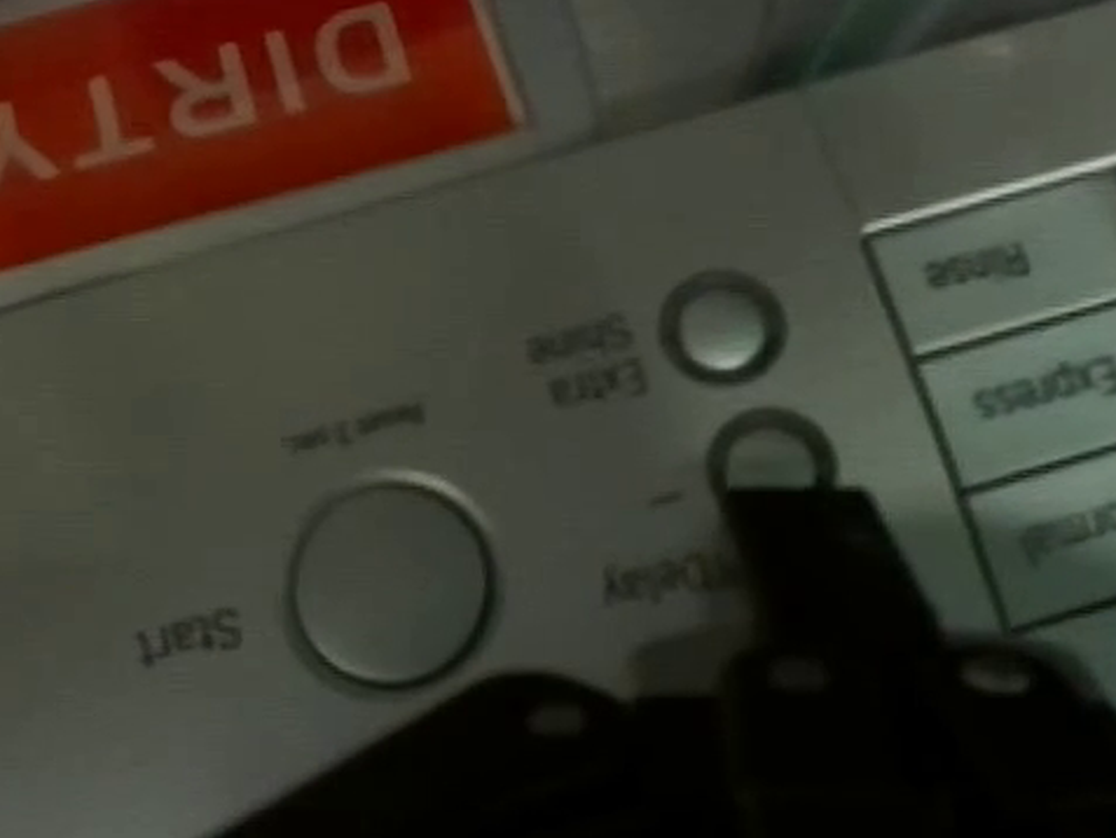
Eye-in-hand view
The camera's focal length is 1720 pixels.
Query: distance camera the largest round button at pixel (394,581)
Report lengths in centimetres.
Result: 17.8 centimetres
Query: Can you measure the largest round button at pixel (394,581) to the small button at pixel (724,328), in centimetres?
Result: 4.4 centimetres
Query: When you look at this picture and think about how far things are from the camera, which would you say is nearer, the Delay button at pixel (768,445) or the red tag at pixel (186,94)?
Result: the Delay button
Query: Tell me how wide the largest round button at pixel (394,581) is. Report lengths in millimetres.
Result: 22 millimetres
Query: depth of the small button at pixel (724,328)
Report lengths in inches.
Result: 7.3 inches
